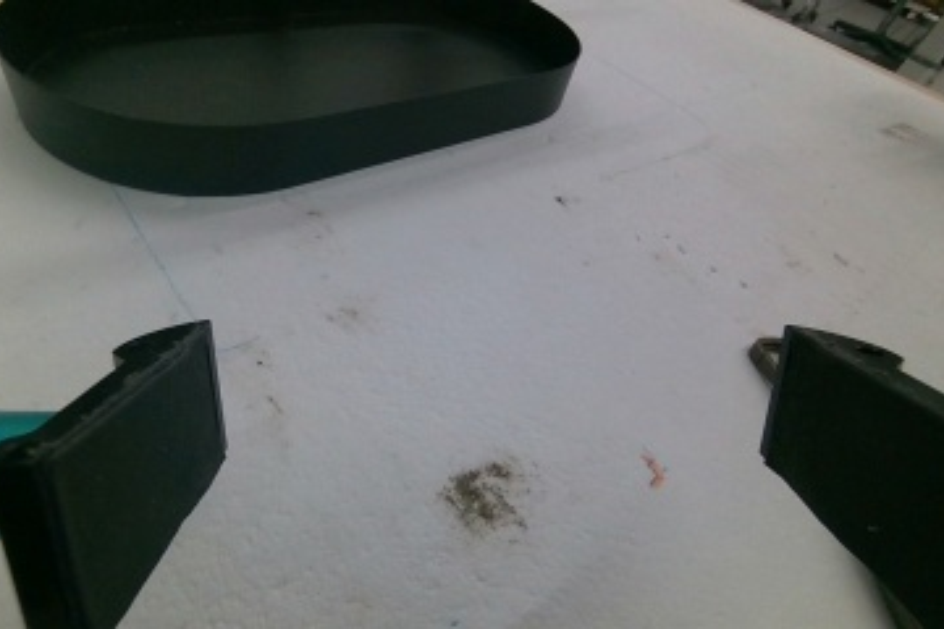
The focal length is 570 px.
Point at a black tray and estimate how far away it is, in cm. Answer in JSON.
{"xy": [221, 98], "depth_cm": 27.1}
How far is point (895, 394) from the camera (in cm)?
7.1
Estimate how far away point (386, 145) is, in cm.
25.4
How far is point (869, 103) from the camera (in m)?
0.468
